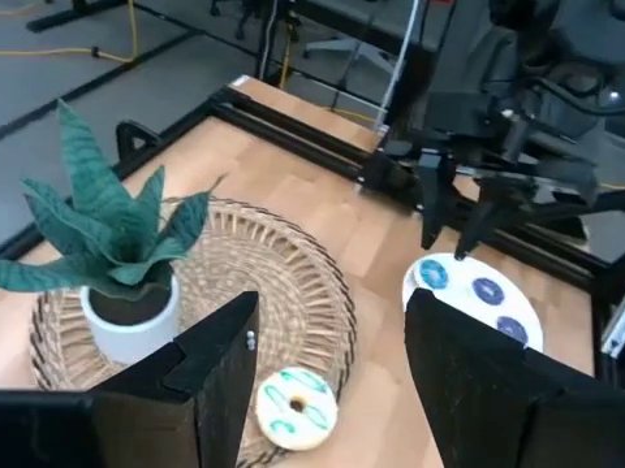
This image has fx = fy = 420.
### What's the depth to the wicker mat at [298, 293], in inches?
21.8in

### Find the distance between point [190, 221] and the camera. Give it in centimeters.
36.7cm

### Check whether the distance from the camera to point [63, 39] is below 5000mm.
yes

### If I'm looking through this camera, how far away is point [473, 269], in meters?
0.642m

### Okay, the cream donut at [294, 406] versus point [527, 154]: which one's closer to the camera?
point [527, 154]

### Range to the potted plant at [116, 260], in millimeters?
345mm

